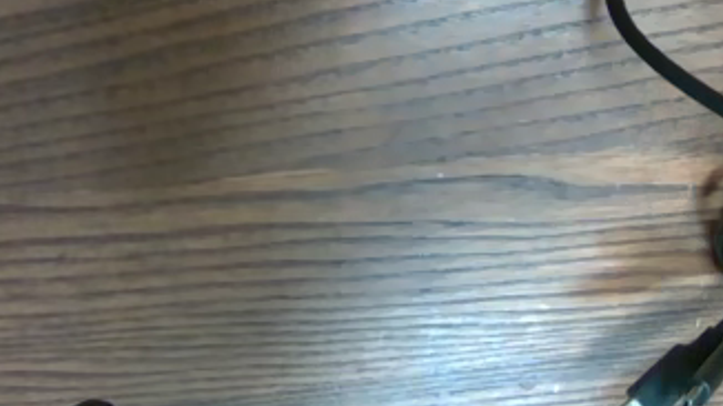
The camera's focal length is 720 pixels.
Please report the distance between the lens and pixel <418, 313>. Report lengths in centimetres. Number only. Answer: 23.0
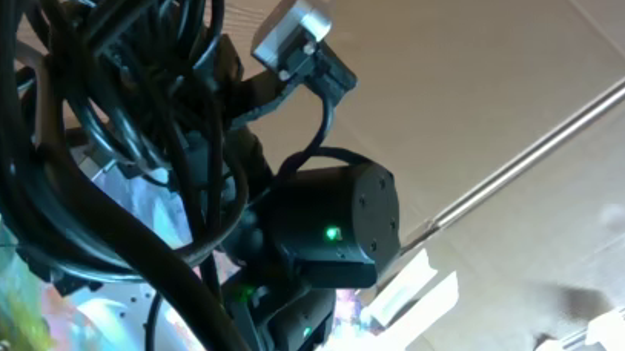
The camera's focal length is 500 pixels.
Please report the distance between the lens and pixel <389, 333>. Report lengths in centimetres. Number only. Answer: 100.9
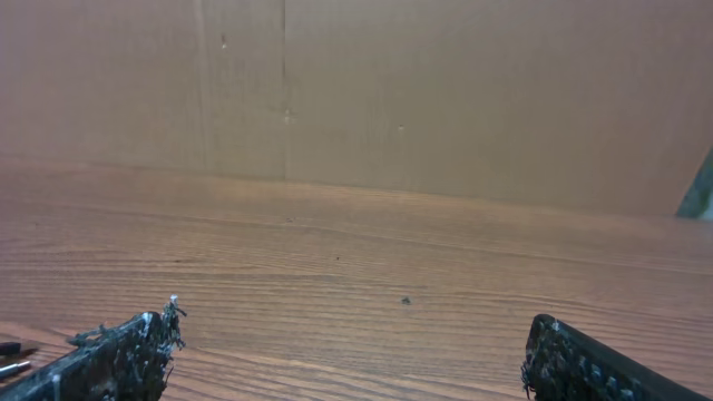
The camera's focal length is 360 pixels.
Please report the distance between the lens and pixel <690, 136>. Report lengths in centimetres. Number only. Answer: 53.9
